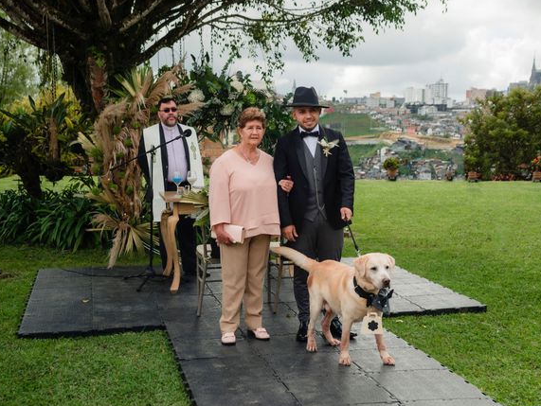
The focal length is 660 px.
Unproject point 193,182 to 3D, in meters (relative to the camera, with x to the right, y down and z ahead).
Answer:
(-0.80, -0.22, 6.85)

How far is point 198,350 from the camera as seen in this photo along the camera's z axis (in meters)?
5.00

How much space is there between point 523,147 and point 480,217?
2073 cm

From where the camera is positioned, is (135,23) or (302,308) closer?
(302,308)

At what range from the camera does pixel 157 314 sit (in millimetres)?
6030

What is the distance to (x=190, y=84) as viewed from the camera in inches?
309

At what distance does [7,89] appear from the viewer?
38255 millimetres

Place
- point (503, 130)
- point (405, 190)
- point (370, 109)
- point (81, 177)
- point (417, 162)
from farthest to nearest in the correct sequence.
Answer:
point (370, 109) → point (503, 130) → point (417, 162) → point (405, 190) → point (81, 177)

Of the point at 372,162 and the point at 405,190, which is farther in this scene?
the point at 372,162

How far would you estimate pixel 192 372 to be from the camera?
178 inches

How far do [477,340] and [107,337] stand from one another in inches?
121

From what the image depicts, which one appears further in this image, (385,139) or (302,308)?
(385,139)

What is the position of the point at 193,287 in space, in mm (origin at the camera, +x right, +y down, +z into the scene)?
(-831, 913, 7120)

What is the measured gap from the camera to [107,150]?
7.95 m

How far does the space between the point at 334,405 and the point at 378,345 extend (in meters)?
0.91

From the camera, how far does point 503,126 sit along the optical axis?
32.3 meters

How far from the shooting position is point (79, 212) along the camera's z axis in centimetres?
1010

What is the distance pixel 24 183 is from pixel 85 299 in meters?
4.88

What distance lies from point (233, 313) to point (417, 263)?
4453 mm

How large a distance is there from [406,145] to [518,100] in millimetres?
5836

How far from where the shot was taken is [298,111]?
5.11 metres

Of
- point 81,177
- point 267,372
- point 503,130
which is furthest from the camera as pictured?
point 503,130

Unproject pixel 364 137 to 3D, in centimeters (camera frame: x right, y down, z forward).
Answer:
(521, -364, 3672)
